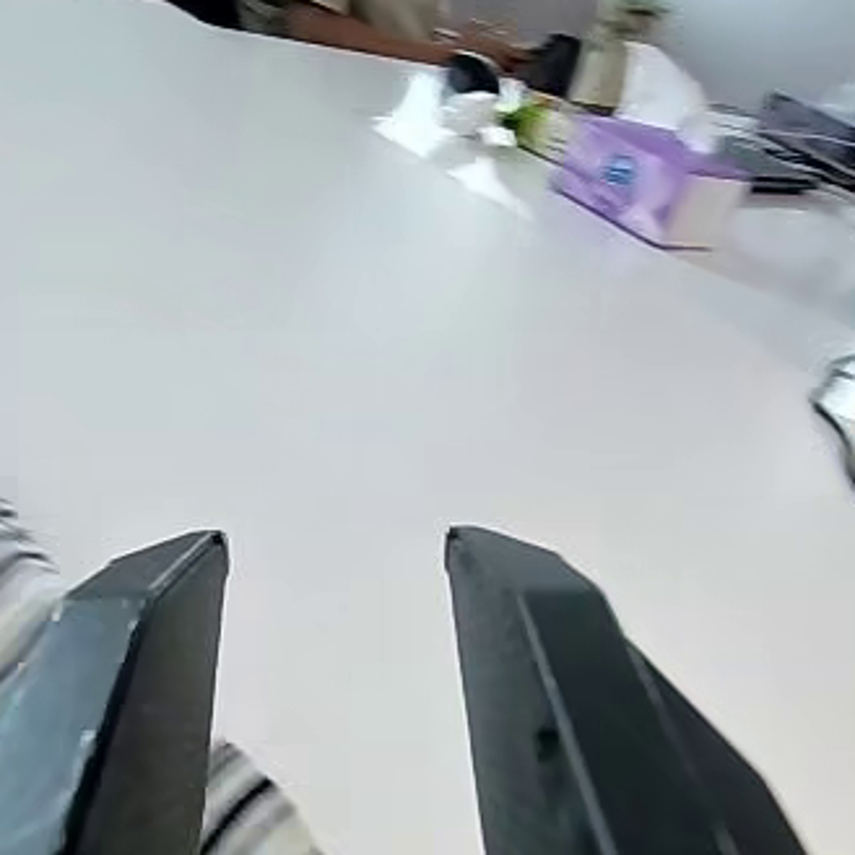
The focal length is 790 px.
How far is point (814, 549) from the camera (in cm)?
35.1
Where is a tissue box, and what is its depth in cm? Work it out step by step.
Pixel: (630, 170)
Endpoints: (569, 141), (730, 221)
Span in pixels = √((730 - 569)² + (221 - 141)²) = 180 px
Actual span ≈ 15.3 cm
Distance = focal length · actual span / span in pixels = 790 · 15.3 / 180 = 67.2 cm
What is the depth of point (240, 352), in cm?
34.5
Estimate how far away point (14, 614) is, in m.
0.210
